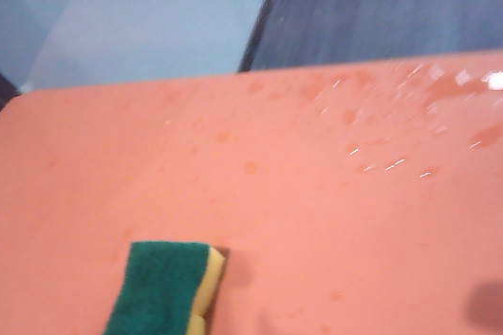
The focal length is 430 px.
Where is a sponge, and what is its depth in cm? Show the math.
Location: (155, 318)
Edges: (115, 305), (206, 325)
Apparent size = √((206 − 115)² + (325 − 305)²) = 93 px
True size ≈ 6.9 cm
Distance from the camera = focal length × true size / apparent size = 430 × 6.9 / 93 = 31.9 cm
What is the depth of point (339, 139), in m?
0.351
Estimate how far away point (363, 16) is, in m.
1.400
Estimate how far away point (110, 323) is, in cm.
30.9
